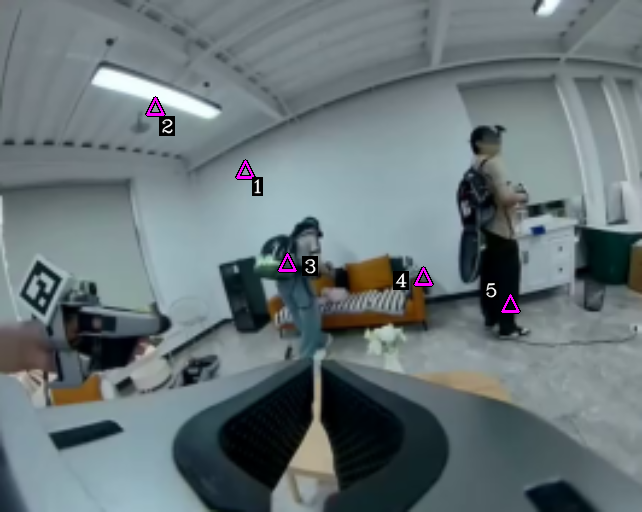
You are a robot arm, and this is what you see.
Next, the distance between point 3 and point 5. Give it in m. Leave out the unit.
1.78
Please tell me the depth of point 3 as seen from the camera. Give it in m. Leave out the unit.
1.68
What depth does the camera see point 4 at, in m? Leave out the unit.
1.92
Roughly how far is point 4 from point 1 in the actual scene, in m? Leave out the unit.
2.61
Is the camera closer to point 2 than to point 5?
no
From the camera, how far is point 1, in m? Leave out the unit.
2.82
